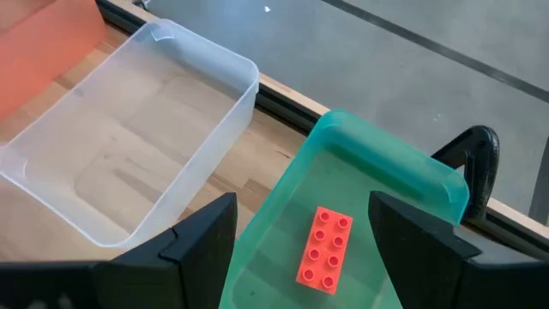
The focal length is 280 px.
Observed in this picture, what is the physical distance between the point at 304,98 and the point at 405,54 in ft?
4.75

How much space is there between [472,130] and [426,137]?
44.22 inches

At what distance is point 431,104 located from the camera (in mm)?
1368

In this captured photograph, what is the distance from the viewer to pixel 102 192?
26.3 centimetres

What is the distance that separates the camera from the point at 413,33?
157.4cm

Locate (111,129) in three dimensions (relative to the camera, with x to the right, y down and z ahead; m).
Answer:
(-0.176, -0.027, 0.288)

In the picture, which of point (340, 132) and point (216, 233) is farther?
point (340, 132)

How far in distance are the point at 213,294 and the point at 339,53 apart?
155.1cm

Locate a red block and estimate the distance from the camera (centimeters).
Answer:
(324, 249), 22.9 centimeters

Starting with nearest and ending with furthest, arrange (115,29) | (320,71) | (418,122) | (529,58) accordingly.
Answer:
(115,29)
(418,122)
(320,71)
(529,58)

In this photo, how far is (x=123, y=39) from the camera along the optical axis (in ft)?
1.12

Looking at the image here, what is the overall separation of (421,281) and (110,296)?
0.235 ft

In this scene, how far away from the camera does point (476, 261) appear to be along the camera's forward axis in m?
0.06

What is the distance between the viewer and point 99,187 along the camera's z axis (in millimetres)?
265

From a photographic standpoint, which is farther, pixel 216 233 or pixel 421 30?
pixel 421 30

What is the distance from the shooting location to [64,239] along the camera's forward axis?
0.24 m

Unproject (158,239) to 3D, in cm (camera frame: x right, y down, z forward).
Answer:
(-3.0, 2.1, 6.9)

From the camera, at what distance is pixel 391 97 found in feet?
4.50
